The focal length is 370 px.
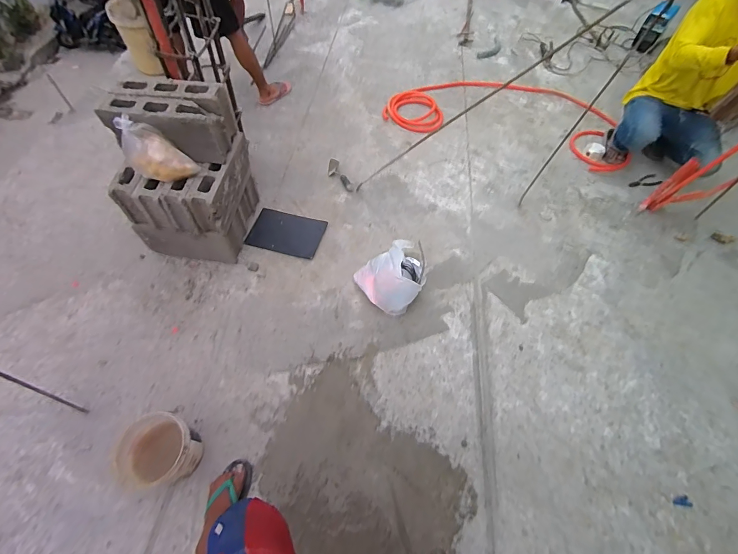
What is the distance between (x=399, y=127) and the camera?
2286mm

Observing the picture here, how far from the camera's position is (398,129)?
2.279 meters

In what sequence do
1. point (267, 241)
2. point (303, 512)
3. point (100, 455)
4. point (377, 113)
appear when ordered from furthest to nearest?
point (377, 113) → point (267, 241) → point (100, 455) → point (303, 512)

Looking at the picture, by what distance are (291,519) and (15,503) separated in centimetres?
97.4

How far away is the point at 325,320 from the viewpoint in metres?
1.558

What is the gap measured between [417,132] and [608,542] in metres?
2.118

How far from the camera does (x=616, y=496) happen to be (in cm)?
123.9

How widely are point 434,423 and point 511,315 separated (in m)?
0.592

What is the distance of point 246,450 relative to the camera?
1315 millimetres

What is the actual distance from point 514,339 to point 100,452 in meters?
1.639

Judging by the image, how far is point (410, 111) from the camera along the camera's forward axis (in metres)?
2.349

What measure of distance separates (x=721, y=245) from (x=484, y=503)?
1813 mm

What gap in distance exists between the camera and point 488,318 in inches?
62.32

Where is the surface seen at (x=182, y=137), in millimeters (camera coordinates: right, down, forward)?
(-676, -507, 1332)

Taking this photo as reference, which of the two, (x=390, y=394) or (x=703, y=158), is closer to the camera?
(x=390, y=394)

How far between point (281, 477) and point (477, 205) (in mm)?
1543

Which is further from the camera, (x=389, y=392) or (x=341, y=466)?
(x=389, y=392)

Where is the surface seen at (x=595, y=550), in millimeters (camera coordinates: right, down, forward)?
(715, 862, 1157)

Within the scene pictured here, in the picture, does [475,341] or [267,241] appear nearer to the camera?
[475,341]

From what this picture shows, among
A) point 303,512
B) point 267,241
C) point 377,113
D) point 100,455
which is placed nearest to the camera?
point 303,512

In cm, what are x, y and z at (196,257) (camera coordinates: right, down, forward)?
(-80.2, -9.2, 170.8)

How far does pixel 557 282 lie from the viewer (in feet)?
5.533

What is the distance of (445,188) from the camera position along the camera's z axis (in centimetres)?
202.4
